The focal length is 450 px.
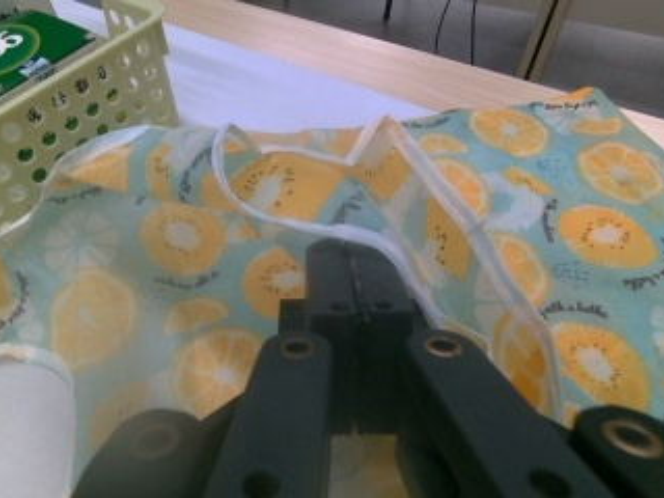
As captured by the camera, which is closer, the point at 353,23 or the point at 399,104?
the point at 399,104

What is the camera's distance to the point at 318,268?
0.311 feet

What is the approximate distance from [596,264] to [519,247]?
3.8 centimetres

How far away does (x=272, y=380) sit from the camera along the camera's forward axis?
63 mm

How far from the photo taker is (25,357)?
0.714ft

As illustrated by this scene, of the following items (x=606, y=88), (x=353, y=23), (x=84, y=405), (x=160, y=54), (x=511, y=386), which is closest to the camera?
(x=511, y=386)

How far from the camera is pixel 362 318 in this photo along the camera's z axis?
80mm

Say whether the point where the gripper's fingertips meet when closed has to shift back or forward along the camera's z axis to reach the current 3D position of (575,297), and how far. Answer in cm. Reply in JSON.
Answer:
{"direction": "forward", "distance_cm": 12.0}

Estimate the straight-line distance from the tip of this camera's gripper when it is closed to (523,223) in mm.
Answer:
183

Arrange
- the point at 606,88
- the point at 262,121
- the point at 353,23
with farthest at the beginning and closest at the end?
the point at 353,23
the point at 606,88
the point at 262,121

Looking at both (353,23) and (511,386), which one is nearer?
(511,386)

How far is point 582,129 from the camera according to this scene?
304 millimetres

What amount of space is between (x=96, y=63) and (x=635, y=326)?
301 millimetres

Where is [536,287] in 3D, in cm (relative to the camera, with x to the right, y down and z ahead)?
(10.4, 2.0, 23.7)

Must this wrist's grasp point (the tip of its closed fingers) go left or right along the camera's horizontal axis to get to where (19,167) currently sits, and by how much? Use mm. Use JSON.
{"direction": "left", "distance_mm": 163}

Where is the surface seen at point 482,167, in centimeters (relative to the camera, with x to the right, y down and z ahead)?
(9.3, -5.1, 28.6)

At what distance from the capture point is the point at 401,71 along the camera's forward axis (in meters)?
0.391

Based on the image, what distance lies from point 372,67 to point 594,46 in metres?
1.532

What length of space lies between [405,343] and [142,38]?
0.840 feet

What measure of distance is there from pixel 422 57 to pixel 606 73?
138.1 cm

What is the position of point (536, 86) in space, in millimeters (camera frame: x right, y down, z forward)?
(165, -132, 374)

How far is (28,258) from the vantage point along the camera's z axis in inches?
9.04

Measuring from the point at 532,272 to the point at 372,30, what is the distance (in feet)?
5.432

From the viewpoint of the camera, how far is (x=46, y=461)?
0.191 meters

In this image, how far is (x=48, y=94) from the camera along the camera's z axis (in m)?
0.216

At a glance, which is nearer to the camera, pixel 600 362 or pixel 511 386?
pixel 511 386

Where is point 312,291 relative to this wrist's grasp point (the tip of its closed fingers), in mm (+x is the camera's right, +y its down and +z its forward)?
(-5, 2, -27)
